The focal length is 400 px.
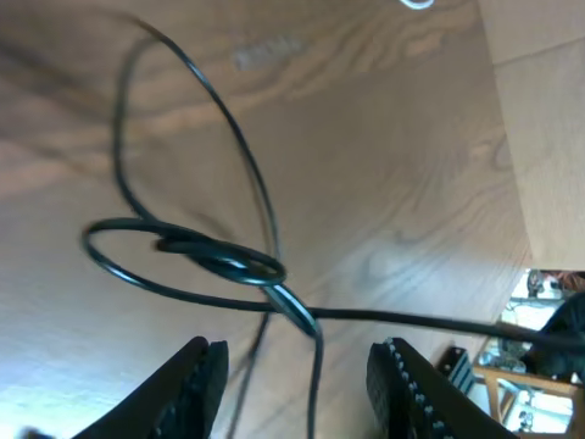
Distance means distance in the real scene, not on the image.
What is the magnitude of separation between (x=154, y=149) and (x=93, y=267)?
0.088 m

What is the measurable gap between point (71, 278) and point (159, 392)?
20.4cm

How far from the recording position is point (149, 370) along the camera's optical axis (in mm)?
268

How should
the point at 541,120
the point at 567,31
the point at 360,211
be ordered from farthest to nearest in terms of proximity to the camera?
the point at 541,120, the point at 567,31, the point at 360,211

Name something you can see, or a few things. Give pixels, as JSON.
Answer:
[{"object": "knot", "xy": [254, 264]}]

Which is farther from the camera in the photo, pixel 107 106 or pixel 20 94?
pixel 107 106

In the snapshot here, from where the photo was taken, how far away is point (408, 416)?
0.249 feet

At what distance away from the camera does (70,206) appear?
240 millimetres

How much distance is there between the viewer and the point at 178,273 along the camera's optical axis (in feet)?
0.934

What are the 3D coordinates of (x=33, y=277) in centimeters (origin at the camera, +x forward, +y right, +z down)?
(22.6, -14.8, 3.3)

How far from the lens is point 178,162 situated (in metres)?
0.288

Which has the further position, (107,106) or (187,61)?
(187,61)

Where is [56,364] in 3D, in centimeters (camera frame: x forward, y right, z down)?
(23.2, -13.8, 8.5)

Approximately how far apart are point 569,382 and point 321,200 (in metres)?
1.709

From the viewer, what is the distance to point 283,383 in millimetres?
346

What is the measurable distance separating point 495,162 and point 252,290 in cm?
53.8

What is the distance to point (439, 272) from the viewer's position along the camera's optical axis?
533 mm

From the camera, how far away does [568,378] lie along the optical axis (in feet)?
5.077
